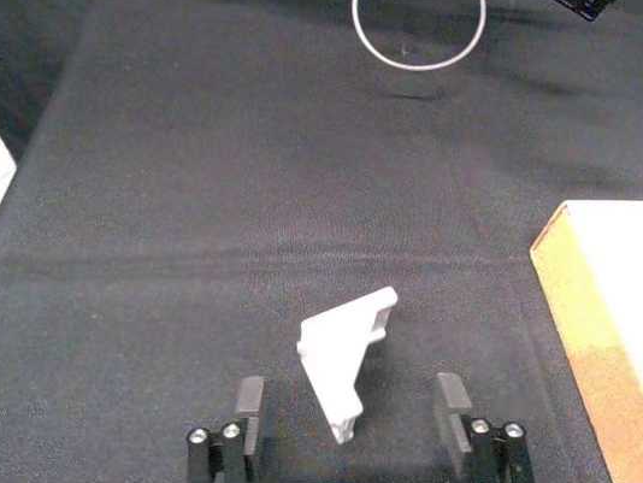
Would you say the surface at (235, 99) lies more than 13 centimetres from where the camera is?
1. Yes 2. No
1
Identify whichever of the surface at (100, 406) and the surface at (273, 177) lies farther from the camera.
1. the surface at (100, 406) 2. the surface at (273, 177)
2
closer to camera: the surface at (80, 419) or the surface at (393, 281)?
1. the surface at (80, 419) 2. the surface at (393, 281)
1
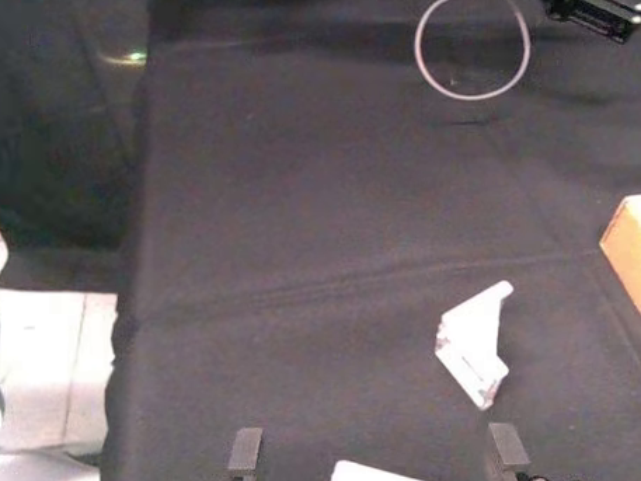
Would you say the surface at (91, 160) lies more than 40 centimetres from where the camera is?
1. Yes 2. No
1
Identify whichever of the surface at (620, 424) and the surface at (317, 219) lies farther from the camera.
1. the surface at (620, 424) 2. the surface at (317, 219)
2
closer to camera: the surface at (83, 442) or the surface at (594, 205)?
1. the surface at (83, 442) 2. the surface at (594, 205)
2
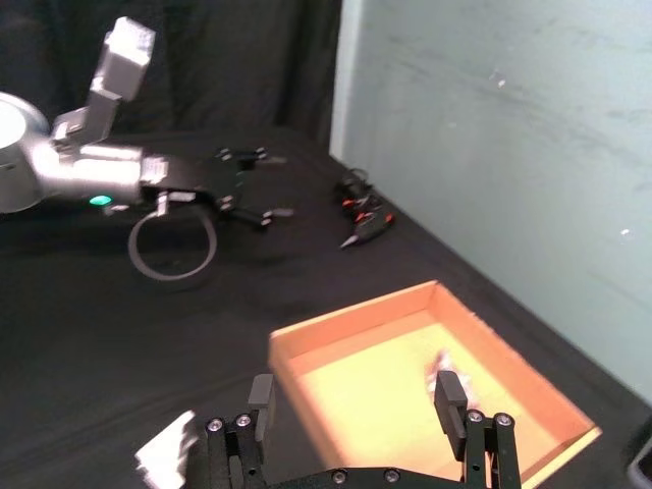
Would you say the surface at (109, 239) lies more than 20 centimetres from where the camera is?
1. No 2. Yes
2
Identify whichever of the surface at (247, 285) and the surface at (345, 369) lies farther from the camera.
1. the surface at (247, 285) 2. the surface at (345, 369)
1
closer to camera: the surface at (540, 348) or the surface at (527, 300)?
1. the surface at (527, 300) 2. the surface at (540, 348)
2
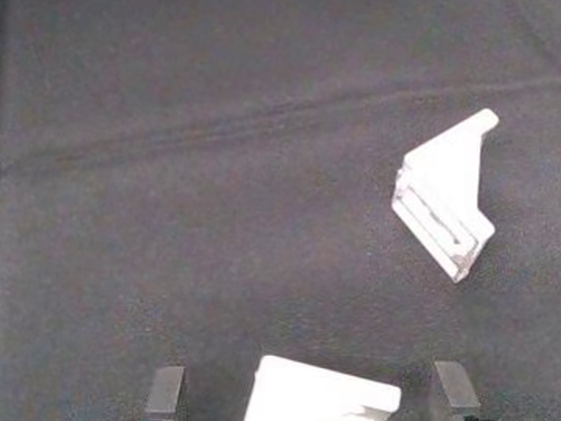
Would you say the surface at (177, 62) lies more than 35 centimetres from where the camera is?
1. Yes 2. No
2
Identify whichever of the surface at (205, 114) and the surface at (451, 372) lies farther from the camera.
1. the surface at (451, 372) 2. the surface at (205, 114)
2
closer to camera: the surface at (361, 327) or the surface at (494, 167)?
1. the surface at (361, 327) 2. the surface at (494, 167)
1
